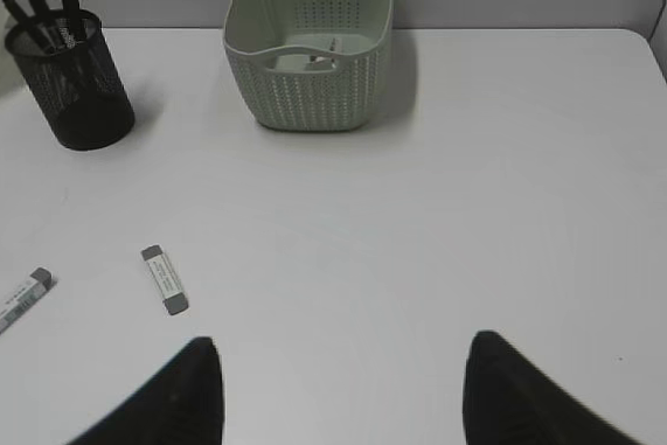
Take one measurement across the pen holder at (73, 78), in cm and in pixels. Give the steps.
Real span ≈ 7.2 cm
Opposite edges: (34, 94), (114, 65)
Span in the image = √((114 - 34)² + (94 - 65)²) = 85 px
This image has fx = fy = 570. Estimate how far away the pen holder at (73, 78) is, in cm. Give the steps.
Distance from the camera = focal length · real span / span in the image = 570 · 7.2 / 85 = 48.3 cm
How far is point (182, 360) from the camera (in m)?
0.105
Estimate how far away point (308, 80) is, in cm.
49.0
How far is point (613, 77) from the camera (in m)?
0.582
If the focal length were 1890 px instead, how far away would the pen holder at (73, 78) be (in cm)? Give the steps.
Distance from the camera = focal length · real span / span in the image = 1890 · 7.2 / 85 = 160.1 cm
